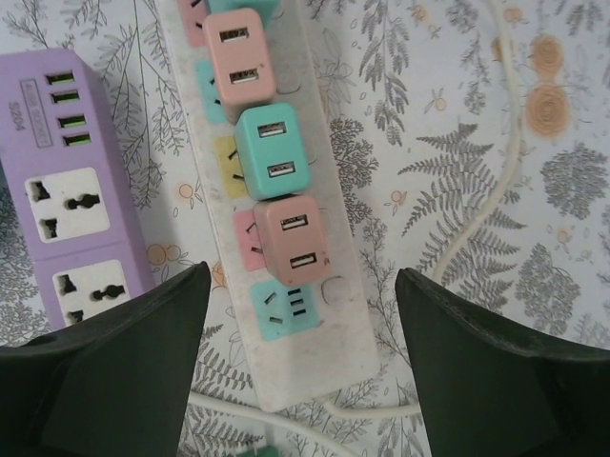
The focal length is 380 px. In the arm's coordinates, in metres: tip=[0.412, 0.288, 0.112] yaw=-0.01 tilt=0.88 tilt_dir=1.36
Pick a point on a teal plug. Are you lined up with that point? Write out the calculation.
Teal plug: at (272, 152)
Where the gripper would land if lowered straight down: (291, 268)
Gap right in the picture ≈ -0.010 m
Gap up in the picture ≈ 0.052 m
Picture right, in the arm's axes = (cos(yaw), sin(yaw)) = (cos(-0.01), sin(-0.01)) = (1.000, -0.010)
Picture up, in the arm's axes = (-sin(yaw), cos(yaw)) = (0.010, 1.000)
Move = gap right · picture right + gap up · picture up = -0.010 · (1.000, -0.010) + 0.052 · (0.010, 1.000) = (-0.009, 0.052) m
Target = tip + move = (0.412, 0.288) + (-0.009, 0.052) = (0.403, 0.340) m
Distance to move = √((-0.009)² + 0.052²) = 0.053 m
Lined up (within 0.02 m)? 0.053 ≥ 0.02, so no
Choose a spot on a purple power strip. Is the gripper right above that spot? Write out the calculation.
Purple power strip: at (55, 121)
Where the gripper would land if lowered straight down: (291, 268)
Gap right in the picture ≈ -0.114 m
Gap up in the picture ≈ 0.072 m
Picture right, in the arm's axes = (cos(yaw), sin(yaw)) = (cos(-0.01), sin(-0.01)) = (1.000, -0.010)
Picture up, in the arm's axes = (-sin(yaw), cos(yaw)) = (0.010, 1.000)
Move = gap right · picture right + gap up · picture up = -0.114 · (1.000, -0.010) + 0.072 · (0.010, 1.000) = (-0.113, 0.073) m
Target = tip + move = (0.412, 0.288) + (-0.113, 0.073) = (0.299, 0.361) m
Distance to move = √((-0.113)² + 0.073²) = 0.135 m
Lined up (within 0.02 m)? 0.135 ≥ 0.02, so no
